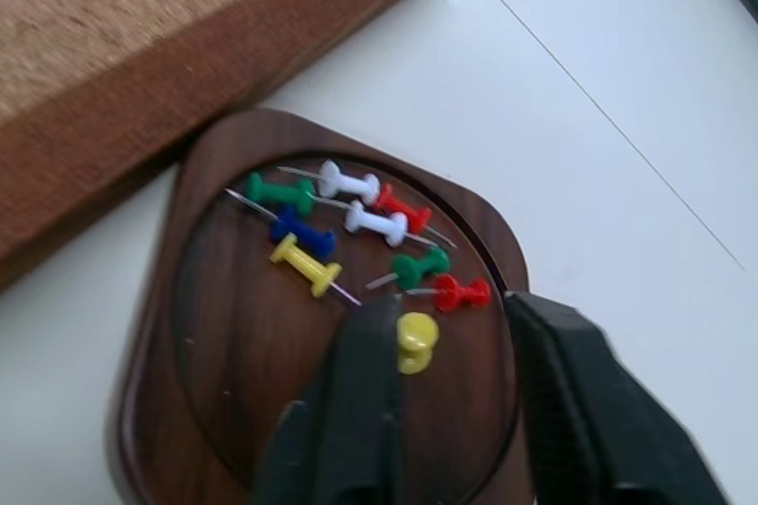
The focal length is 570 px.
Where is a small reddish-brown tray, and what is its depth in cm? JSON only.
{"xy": [236, 398], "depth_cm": 10.5}
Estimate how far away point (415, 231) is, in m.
0.14
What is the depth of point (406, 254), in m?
0.14
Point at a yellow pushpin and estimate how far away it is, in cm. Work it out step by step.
Position in the image: (418, 338)
Edges: (418, 312), (418, 373)
Size in pixels = 373 − 312 = 61 px
Actual size ≈ 1.4 cm
Distance = focal length × actual size ÷ size in pixels = 570 × 1.4 ÷ 61 = 13.1 cm
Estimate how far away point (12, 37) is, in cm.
10.1
